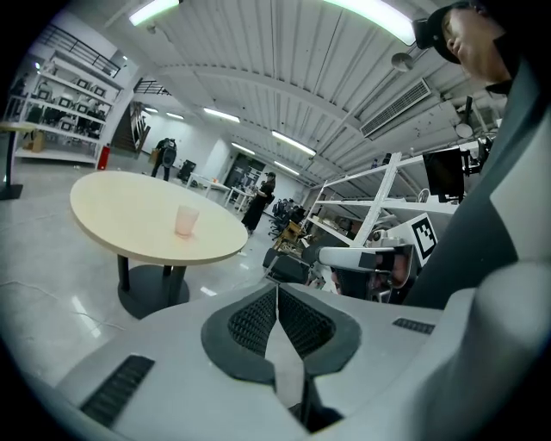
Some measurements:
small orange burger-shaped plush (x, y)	not in frame
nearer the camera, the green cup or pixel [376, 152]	not in view
straight-line distance pixel [234, 172] to pixel [320, 232]	4.1 m
can see the cup	yes
